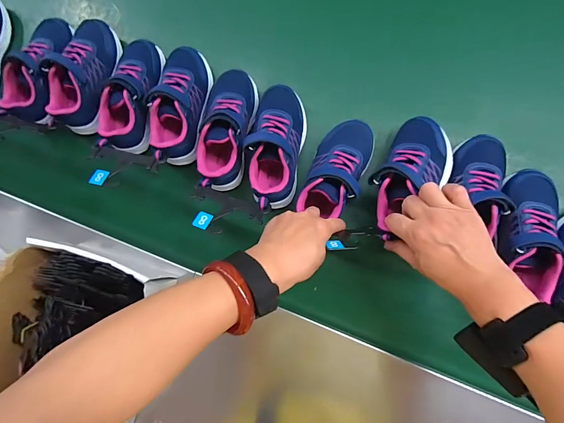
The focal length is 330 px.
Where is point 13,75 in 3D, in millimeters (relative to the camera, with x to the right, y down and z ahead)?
(-403, -205, 504)

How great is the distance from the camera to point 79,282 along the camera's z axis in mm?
381

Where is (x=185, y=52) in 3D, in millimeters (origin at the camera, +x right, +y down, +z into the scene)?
(-140, -231, 486)

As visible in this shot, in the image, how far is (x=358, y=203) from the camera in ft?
1.656

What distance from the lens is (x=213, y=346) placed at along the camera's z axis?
571mm

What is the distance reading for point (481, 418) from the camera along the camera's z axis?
0.548 metres

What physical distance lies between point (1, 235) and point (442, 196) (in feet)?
2.139

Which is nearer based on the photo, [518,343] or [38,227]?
[518,343]

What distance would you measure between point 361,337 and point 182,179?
13.69 inches

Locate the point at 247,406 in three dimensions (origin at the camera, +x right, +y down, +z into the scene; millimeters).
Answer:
(-60, 333, 572)

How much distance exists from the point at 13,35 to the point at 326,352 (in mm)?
784

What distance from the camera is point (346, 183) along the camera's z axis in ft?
1.339

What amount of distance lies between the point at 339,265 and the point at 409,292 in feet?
0.326

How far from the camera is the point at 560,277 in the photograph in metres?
0.391

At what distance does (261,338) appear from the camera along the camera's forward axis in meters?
0.618

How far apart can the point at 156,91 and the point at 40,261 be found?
10.72 inches

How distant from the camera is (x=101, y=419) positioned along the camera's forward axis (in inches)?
8.48

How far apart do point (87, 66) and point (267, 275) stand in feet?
1.405

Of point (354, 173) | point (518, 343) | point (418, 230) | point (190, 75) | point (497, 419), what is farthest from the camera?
point (497, 419)

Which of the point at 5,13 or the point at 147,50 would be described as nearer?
the point at 147,50

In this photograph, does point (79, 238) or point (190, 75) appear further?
point (79, 238)

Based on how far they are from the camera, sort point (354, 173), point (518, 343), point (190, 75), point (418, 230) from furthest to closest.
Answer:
point (190, 75) > point (354, 173) > point (418, 230) > point (518, 343)

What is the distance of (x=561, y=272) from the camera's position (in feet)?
1.251
